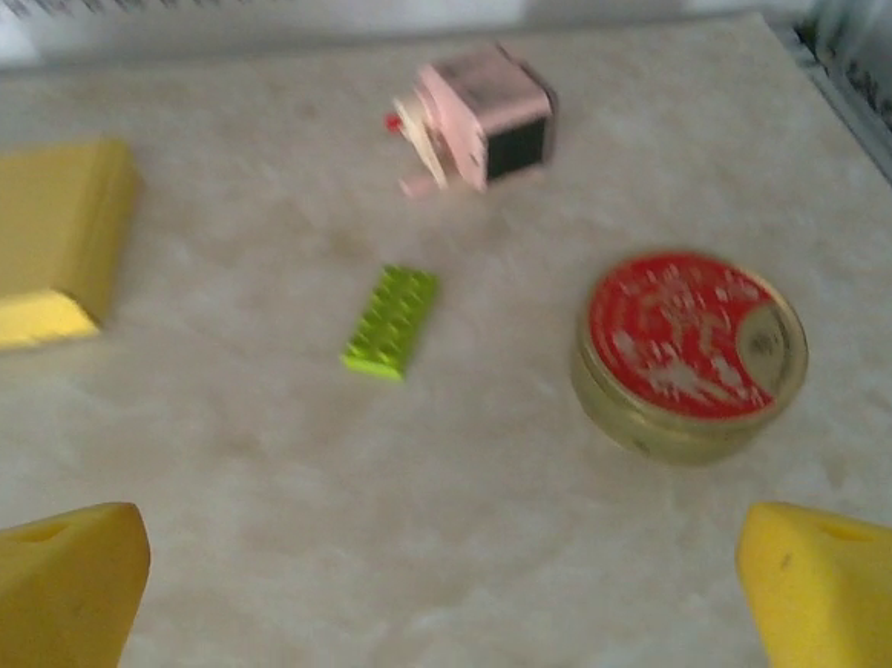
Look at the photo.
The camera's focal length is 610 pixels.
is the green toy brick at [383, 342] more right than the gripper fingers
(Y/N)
N
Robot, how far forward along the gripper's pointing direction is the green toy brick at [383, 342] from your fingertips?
7.7 inches from the fingertips.
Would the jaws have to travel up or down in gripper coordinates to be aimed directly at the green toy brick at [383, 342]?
Move the gripper down.
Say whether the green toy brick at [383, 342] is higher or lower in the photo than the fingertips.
In the photo, the green toy brick at [383, 342] appears higher than the fingertips.
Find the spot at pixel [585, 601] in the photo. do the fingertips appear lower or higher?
The fingertips are higher in the photo.
